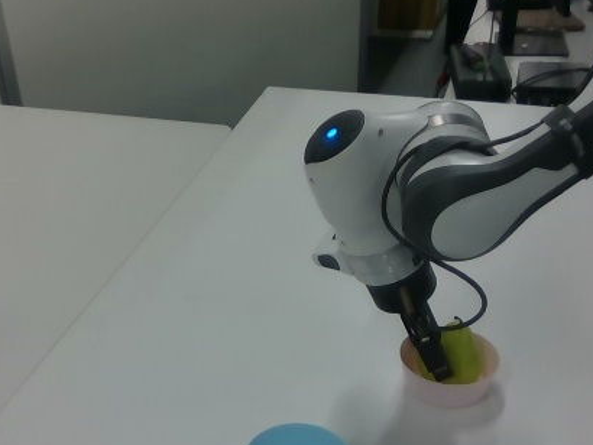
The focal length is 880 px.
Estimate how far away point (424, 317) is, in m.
0.980
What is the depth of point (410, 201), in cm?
80.4
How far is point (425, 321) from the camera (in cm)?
98.1
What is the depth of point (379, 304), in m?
0.983
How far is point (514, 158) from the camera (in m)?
0.763
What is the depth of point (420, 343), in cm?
96.8
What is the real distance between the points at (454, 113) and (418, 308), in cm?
22.3
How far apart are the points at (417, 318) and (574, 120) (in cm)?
29.9
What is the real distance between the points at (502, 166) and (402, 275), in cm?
19.4
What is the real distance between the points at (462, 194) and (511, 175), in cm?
4.4
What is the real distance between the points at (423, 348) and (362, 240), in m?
0.152
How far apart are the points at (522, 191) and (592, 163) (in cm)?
6.3
